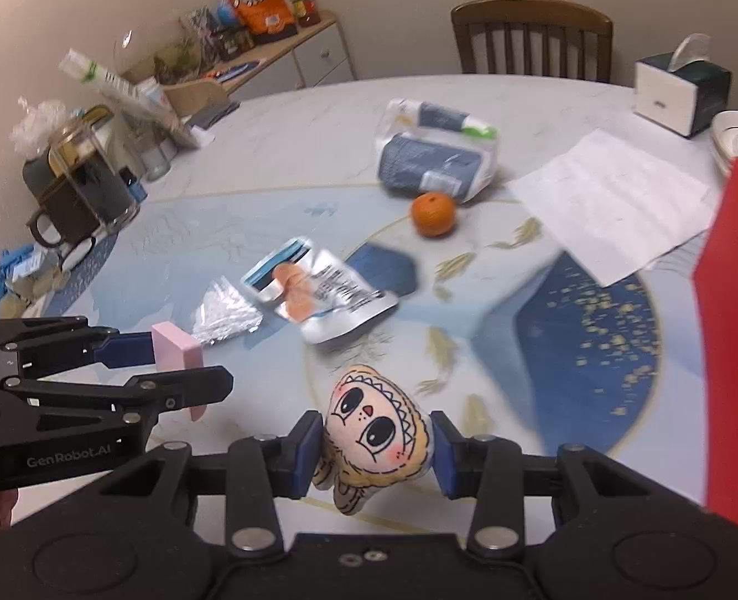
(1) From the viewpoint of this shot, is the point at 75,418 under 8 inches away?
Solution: Yes
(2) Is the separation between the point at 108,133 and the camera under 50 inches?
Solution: Yes
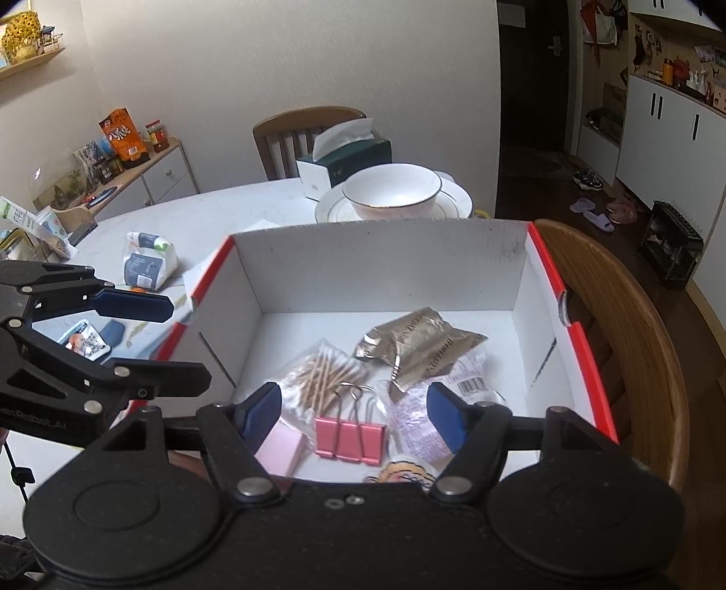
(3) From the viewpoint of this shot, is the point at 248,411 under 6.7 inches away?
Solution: Yes
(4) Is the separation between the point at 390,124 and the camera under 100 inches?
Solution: Yes
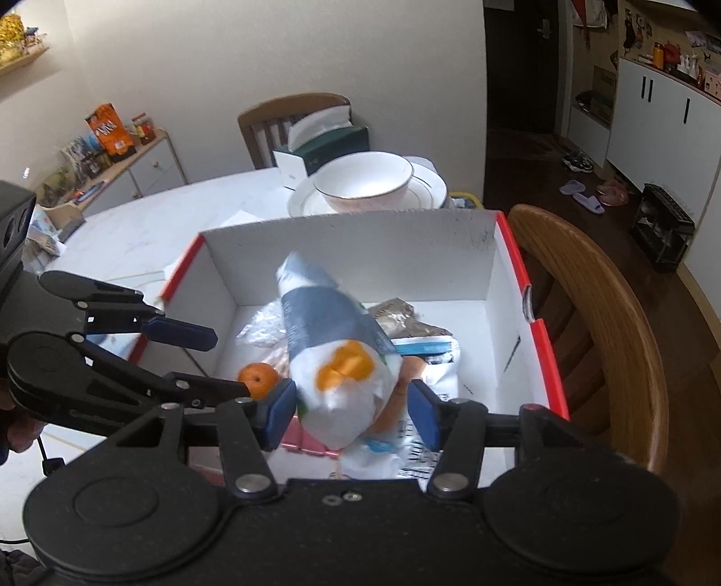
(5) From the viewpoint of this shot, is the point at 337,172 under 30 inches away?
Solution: Yes
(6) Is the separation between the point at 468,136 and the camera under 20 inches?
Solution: No
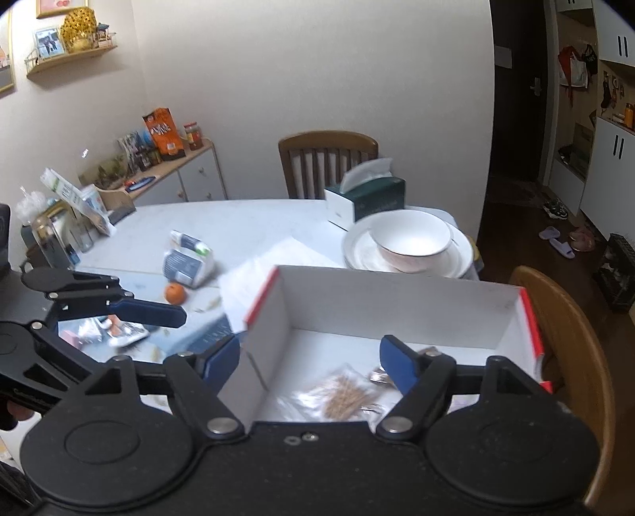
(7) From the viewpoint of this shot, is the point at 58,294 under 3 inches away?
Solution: No
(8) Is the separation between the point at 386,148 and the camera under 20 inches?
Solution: No
